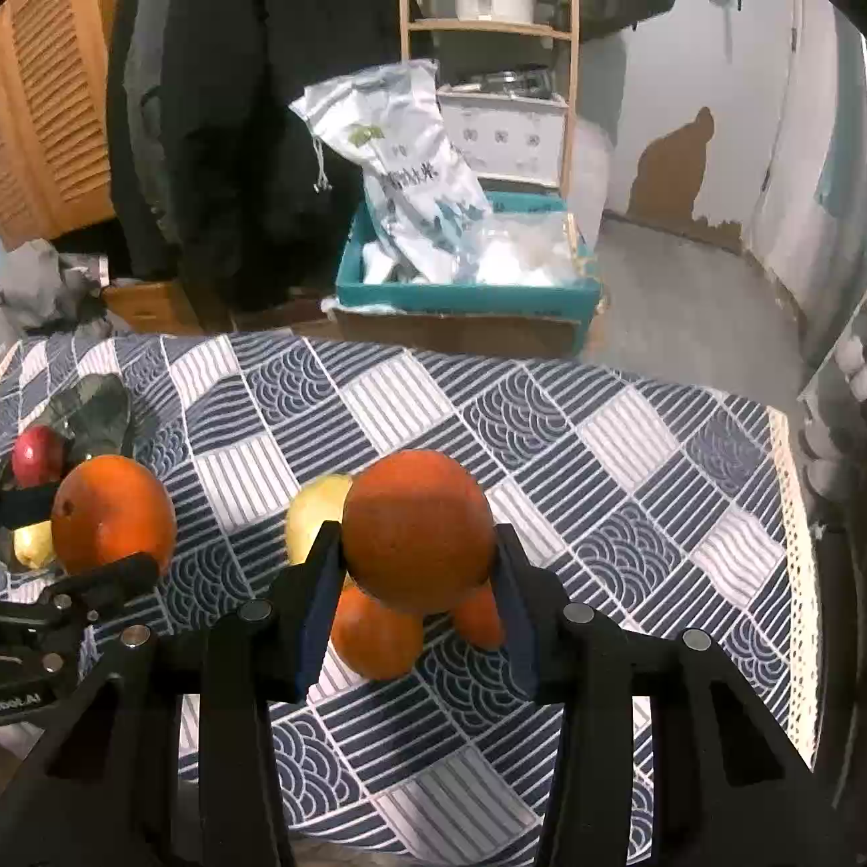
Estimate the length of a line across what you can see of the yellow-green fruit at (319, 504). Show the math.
Real span ≈ 6.0 cm
Edges: (285, 543), (346, 475)
Span in pixels = √((346 - 285)² + (543 - 475)²) = 91 px
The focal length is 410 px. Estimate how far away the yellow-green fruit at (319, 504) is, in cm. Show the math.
Depth = focal length · real span / span in pixels = 410 · 6.0 / 91 = 27.0 cm
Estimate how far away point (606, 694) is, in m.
0.051
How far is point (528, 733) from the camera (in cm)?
20.9
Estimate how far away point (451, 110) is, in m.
0.537
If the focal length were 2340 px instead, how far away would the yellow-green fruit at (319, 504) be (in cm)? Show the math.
Depth = focal length · real span / span in pixels = 2340 · 6.0 / 91 = 154.3 cm
